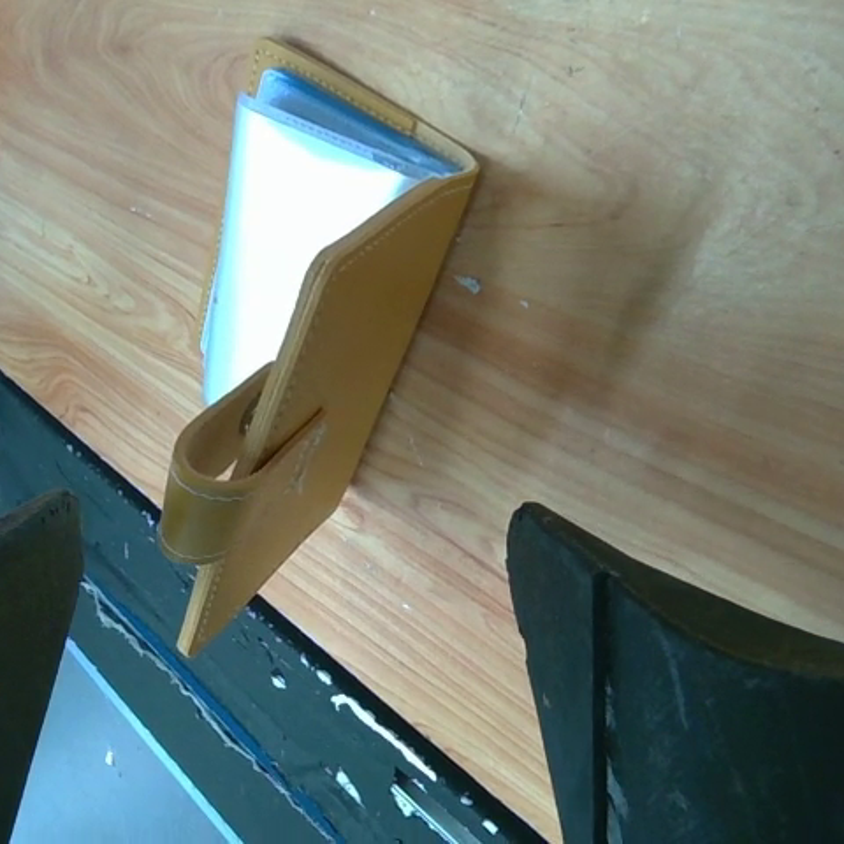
With pixel x increasing to the right, is the image centre's x minus the leather near <282, 438>'s x-coordinate negative or positive?
positive
For a person standing where the camera is and facing the same way, which hand, right or left, is nearer to the leather near <282, 438>?
left
